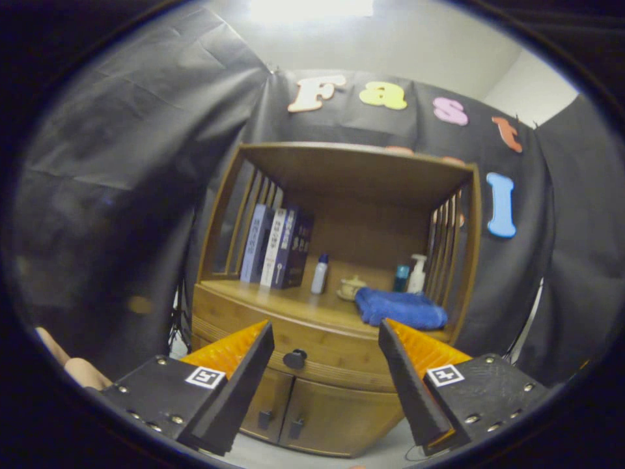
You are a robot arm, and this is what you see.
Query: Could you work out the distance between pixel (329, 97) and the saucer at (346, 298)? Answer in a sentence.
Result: The actual distance between pixel (329, 97) and the saucer at (346, 298) is close to 105.2 centimeters.
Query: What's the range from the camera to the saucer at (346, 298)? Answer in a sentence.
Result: The camera sees the saucer at (346, 298) at a depth of 55.2 centimeters.
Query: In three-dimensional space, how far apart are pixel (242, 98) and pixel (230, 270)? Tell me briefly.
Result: Straight-line distance, pixel (242, 98) to pixel (230, 270): 91.6 centimeters.
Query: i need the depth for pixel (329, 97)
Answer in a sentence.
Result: The depth of pixel (329, 97) is 87.2 centimeters.
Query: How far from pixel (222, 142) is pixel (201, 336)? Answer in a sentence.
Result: Taking depth into account, pixel (201, 336) and pixel (222, 142) are 80.7 centimeters apart.
